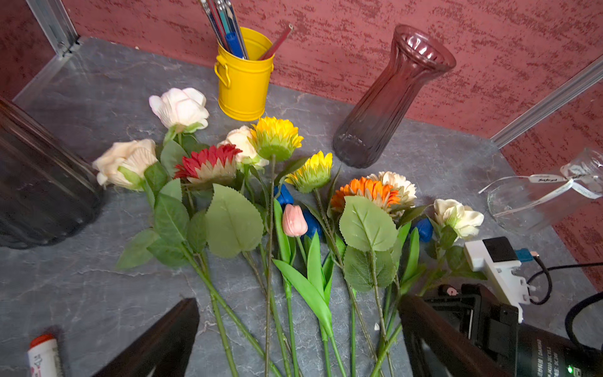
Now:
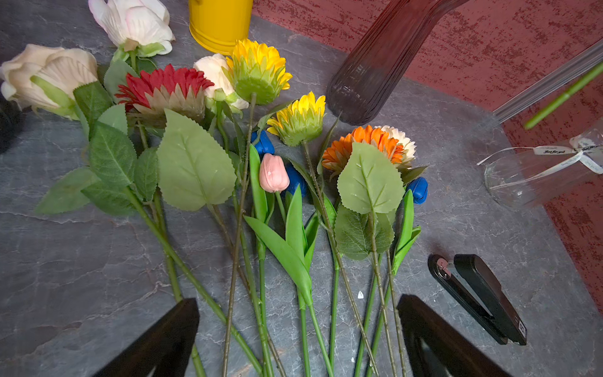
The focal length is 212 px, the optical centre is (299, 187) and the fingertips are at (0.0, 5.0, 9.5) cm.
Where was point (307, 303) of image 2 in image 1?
[329, 335]
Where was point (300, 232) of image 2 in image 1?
[319, 271]
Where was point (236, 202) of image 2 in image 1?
[263, 245]
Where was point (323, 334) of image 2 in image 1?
[345, 365]
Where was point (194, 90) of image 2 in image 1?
[230, 160]
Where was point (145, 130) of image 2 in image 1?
[192, 194]
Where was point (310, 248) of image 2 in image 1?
[328, 284]
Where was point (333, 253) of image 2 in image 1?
[348, 288]
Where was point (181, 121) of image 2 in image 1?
[224, 191]
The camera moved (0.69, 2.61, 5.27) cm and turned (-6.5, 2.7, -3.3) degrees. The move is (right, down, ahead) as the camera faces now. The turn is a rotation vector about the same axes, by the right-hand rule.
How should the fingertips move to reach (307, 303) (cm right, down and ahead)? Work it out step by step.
Match in image 1: (329, 335)
Lens distortion: small
Without the rotation = (329, 335) rotated by (6.5, -2.7, 3.3) degrees = (310, 302)
Disparity in x = 310 - 307 = 3 px, too small to triangulate
Depth by eye: about 22.0 cm
Right of the camera: about 0.9 cm
Down from the camera: about 11.3 cm
Offset = (right, down, depth) - fingertips = (0.9, 11.3, 22.0) - (0.0, 5.0, 9.5) = (0.9, 6.3, 12.5) cm
Between the fingers? no
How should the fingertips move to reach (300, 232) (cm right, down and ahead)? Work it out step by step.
Match in image 1: (319, 271)
Lens distortion: small, but non-square pixels can throw off triangulation
Depth by eye: about 23.8 cm
Right of the camera: about 0.2 cm
Down from the camera: about 4.8 cm
Offset = (right, down, depth) - fingertips = (0.2, 4.8, 23.8) - (0.0, 5.0, 9.5) = (0.2, -0.2, 14.3) cm
Between the fingers? no
